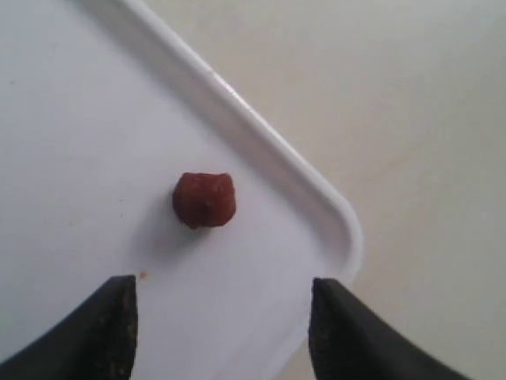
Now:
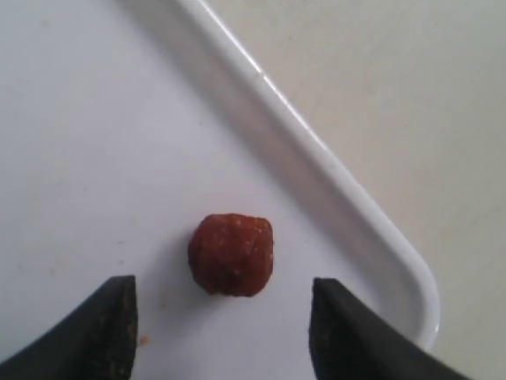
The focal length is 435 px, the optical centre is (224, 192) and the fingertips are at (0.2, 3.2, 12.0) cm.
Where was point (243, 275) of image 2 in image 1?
[214, 209]
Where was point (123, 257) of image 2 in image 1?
[123, 211]
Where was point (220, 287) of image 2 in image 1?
[198, 219]
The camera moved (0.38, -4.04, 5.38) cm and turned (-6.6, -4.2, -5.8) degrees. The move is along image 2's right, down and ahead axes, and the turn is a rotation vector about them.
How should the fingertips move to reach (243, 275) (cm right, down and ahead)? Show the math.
Match in image 1: (214, 209)
Lens distortion: small
Corrected for the turn = (214, 209) rotated by (6.6, 4.2, 5.8) degrees = (247, 159)
Disparity in y = 159 - 275 = -116 px
Pixels from centre = 159 - 192 = -33 px
Depth = (focal length × move down - pixels from centre × move ahead) / disparity = (435 × (-4.04) - (-33) × 5.38) / (-116) = (-1757.4 - (-177.54)) / (-116) = -1579.86 / (-116) = 13.6 cm
Right of the camera = (x - centre x) × depth / focal length = (243 - 224) × 13.6 / 435 = 0.6 cm
Down from the camera = (y - centre y) × depth / focal length = (275 - 192) × 13.6 / 435 = 2.6 cm
From the fingertips = (right, down, depth) - fingertips = (0.6, 2.6, 13.6) - (0.2, 3.2, 12.0) = (0.4, -0.6, 1.6) cm
Between the fingers? no
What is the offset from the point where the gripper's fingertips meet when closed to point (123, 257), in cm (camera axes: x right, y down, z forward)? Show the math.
Match in image 1: (123, 211)
Lens distortion: small
Corrected for the turn = (123, 211) rotated by (6.6, 4.2, 5.8) degrees = (157, 152)
Disparity in y = 152 - 257 = -105 px
Pixels from centre = 152 - 192 = -40 px
Depth = (focal length × move down - pixels from centre × move ahead) / disparity = (435 × (-4.04) - (-40) × 5.38) / (-105) = (-1757.4 - (-215.2)) / (-105) = -1542.2 / (-105) = 14.7 cm
Right of the camera = (x - centre x) × depth / focal length = (123 - 224) × 14.7 / 435 = -3.4 cm
Down from the camera = (y - centre y) × depth / focal length = (257 - 192) × 14.7 / 435 = 2.2 cm
From the fingertips = (right, down, depth) - fingertips = (-3.4, 2.2, 14.7) - (0.2, 3.2, 12.0) = (-3.6, -1.0, 2.7) cm
Between the fingers? no
